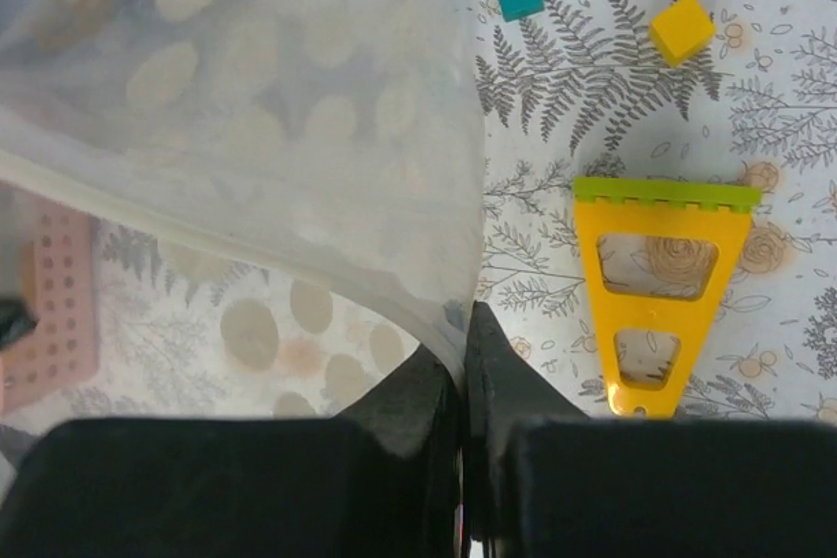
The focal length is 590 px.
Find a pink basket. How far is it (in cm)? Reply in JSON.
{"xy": [47, 362], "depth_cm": 39.4}
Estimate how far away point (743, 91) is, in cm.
33.0
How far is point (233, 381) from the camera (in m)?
0.412
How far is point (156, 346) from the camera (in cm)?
42.6
